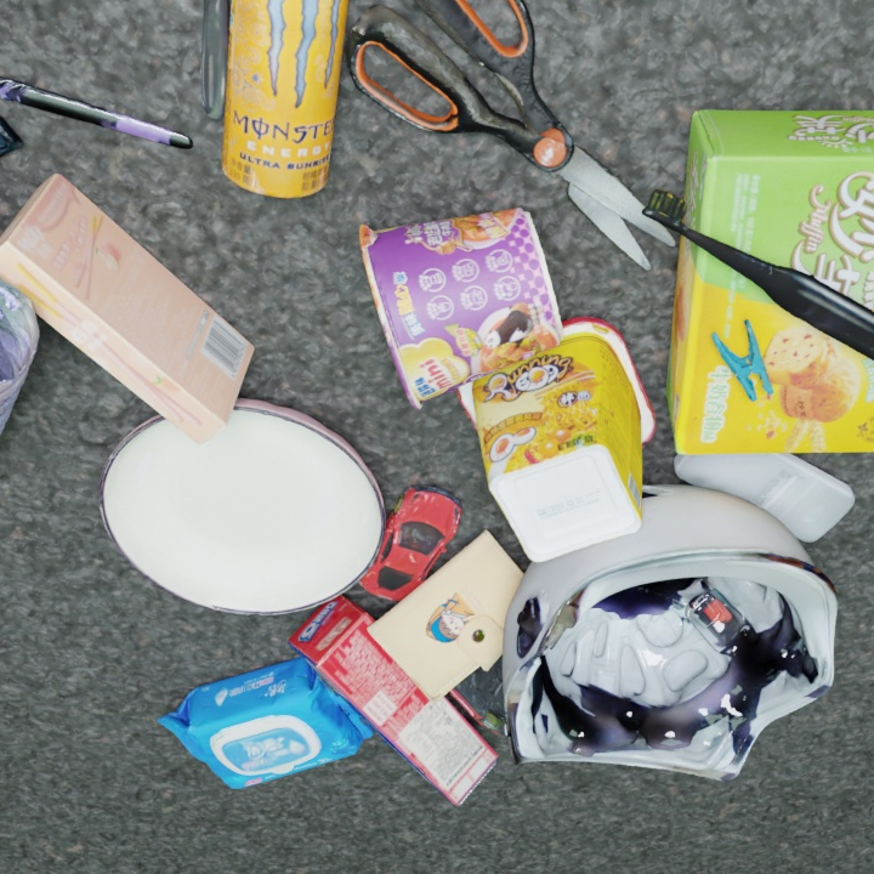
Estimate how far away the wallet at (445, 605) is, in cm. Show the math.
Edge pixels: (402, 668), (521, 570)
True span ≈ 11.6 cm
Apparent span = √((521 − 402)² + (668 − 570)²) = 154 px
Focal length ≈ 1110 px
Distance = focal length × true span ÷ apparent span = 1110 × 11.6 ÷ 154 = 83.6 cm
